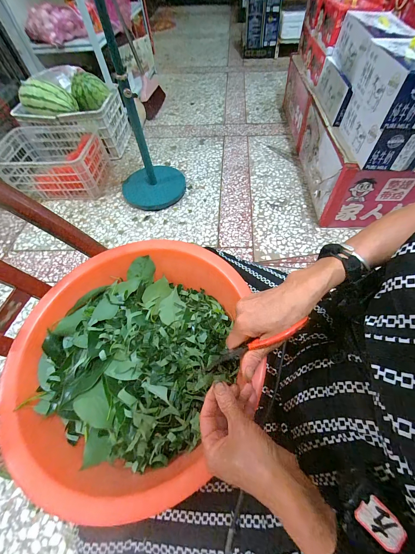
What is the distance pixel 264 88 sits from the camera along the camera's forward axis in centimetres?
189.7

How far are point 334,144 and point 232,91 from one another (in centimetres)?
144.0

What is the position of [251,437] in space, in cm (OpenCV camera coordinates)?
(4.4, 15.1, 23.3)

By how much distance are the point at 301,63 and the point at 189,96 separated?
90.7cm

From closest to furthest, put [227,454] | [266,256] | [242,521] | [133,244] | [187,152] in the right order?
[227,454]
[242,521]
[133,244]
[266,256]
[187,152]

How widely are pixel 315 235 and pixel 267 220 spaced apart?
0.225 m

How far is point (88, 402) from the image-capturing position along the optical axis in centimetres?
37.7

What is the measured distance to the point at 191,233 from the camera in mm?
1069

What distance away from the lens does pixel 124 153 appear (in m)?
1.496

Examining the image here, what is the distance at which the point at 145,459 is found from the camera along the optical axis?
0.365 m

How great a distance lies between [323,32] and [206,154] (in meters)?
0.811

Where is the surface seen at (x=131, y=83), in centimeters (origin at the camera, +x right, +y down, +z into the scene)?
(-61.6, -159.1, 185.8)

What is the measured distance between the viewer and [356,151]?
2.601 feet

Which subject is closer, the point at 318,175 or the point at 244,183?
the point at 318,175

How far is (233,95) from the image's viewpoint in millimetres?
1845

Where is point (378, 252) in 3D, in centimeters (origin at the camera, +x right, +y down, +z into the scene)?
(20.9, -3.2, 27.3)

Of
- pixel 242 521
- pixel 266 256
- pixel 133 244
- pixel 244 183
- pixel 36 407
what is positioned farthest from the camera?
pixel 244 183

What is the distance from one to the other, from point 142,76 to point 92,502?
2.159 m

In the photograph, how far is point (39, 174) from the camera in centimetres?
115.0

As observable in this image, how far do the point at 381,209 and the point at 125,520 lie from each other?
1.174 meters

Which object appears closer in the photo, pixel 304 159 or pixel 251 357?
pixel 251 357

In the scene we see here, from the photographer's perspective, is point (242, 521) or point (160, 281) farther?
point (160, 281)

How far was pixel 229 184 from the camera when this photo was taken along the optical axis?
1.242 metres
